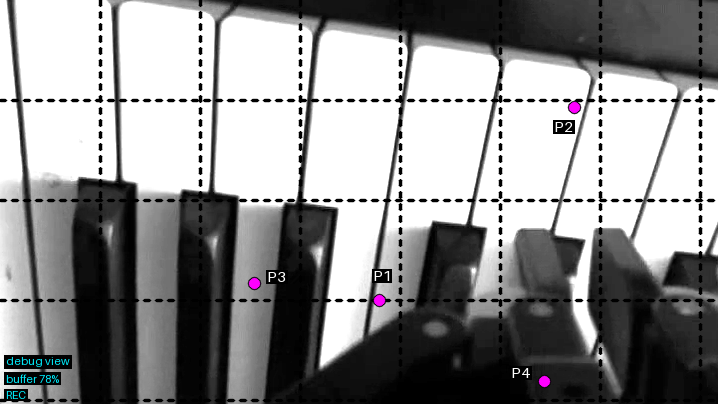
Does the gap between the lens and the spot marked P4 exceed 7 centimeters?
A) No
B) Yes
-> B)
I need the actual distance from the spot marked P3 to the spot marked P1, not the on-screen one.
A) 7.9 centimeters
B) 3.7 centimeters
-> B)
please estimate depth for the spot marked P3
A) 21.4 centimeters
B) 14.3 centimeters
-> A)
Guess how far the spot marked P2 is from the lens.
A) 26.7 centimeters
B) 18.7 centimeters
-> B)
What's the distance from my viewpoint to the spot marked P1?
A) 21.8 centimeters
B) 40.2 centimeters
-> A)
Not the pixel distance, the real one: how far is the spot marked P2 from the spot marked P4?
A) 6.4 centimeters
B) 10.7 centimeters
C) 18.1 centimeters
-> B)
